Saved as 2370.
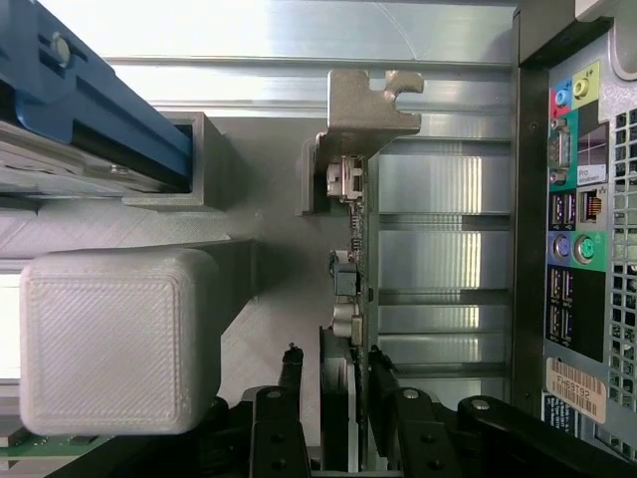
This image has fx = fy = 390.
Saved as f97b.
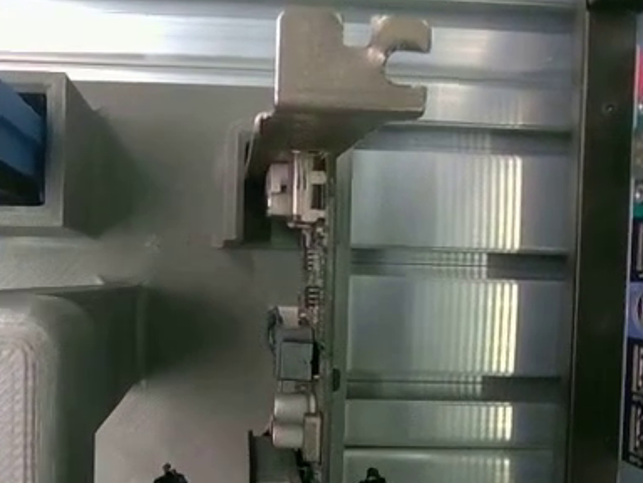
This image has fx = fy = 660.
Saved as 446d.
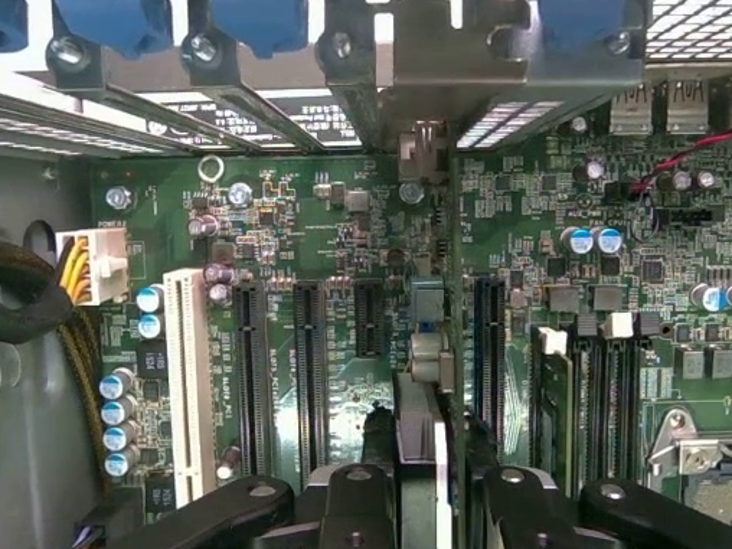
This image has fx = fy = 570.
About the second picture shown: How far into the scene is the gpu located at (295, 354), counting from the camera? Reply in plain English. 0.132 m, roughly.
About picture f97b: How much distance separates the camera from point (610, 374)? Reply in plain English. It's roughly 0.204 m from the lens.
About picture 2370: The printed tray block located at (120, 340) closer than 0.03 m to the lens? no
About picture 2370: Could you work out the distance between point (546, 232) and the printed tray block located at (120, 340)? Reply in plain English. 0.195 m or so.
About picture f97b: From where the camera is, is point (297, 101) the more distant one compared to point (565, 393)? no
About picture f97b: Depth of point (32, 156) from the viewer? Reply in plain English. I'd estimate 0.154 m.
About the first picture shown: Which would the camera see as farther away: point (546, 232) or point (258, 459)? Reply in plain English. Point (546, 232), by depth.
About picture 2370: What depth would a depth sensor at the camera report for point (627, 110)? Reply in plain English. The depth is 0.145 m.
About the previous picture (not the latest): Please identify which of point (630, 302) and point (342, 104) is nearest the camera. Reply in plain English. I'd say point (342, 104).
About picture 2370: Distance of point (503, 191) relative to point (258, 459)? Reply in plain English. I get 0.186 m.
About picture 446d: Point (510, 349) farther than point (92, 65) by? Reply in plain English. Approximately 0.111 m.
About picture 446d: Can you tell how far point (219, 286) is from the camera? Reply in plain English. Depth: 0.190 m.
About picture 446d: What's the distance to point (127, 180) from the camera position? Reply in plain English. The camera is 0.196 m from point (127, 180).
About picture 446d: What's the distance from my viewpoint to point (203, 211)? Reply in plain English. Roughly 0.197 m from the viewpoint.
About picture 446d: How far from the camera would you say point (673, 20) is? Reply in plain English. Somewhere near 0.115 m.
